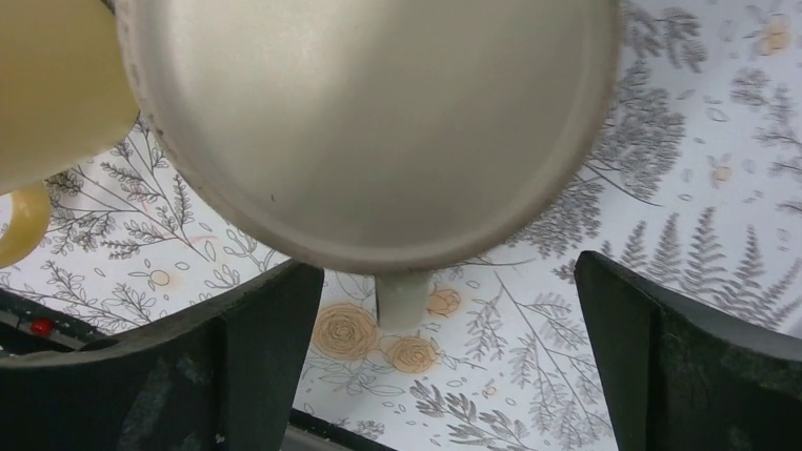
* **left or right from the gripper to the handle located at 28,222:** left
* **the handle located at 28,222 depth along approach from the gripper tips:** 36 mm
